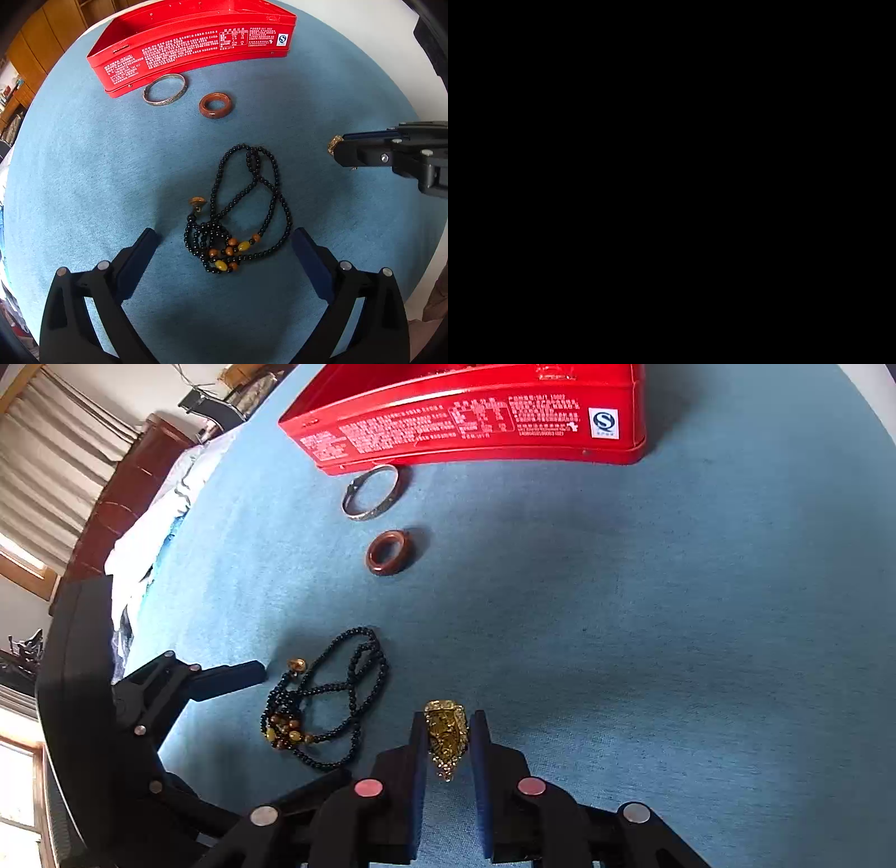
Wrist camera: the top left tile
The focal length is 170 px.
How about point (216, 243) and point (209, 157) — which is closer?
point (216, 243)

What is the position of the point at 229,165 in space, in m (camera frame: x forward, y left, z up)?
(0.126, -0.004, 0.014)

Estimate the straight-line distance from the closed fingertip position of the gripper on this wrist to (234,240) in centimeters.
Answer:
2.5

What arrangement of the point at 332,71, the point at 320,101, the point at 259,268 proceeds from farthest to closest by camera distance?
1. the point at 332,71
2. the point at 320,101
3. the point at 259,268

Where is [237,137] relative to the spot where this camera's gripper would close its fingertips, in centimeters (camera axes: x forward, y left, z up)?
(0.3, -1.1, 7.2)

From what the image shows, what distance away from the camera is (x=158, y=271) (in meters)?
0.101

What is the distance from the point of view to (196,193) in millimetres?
120

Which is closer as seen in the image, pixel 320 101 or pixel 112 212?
pixel 112 212

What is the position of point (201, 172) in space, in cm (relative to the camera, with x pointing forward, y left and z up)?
(12.4, 1.7, 0.8)

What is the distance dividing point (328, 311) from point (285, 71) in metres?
0.224

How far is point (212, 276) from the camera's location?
0.101 meters

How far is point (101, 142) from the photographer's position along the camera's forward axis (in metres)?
0.136

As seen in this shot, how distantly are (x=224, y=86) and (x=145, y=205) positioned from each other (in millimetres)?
134

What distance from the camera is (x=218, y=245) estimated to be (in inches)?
4.25

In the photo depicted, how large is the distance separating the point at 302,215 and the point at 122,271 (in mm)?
118

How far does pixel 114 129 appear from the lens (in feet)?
0.458

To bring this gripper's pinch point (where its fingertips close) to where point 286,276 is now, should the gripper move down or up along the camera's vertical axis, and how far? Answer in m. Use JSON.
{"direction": "down", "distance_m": 0.029}

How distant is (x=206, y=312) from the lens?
0.093 m

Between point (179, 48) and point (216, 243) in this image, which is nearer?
point (216, 243)

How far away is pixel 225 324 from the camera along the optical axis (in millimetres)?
89

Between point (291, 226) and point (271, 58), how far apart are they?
0.667 feet

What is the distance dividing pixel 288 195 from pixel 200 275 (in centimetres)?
8.3

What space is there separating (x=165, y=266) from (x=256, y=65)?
223mm

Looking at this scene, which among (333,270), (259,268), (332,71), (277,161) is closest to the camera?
(333,270)

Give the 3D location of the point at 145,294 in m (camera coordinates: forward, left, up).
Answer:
(0.095, 0.057, -0.079)

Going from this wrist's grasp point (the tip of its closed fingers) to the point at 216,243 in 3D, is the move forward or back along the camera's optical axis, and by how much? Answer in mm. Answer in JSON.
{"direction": "back", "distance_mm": 22}

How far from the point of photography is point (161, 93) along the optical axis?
154 millimetres
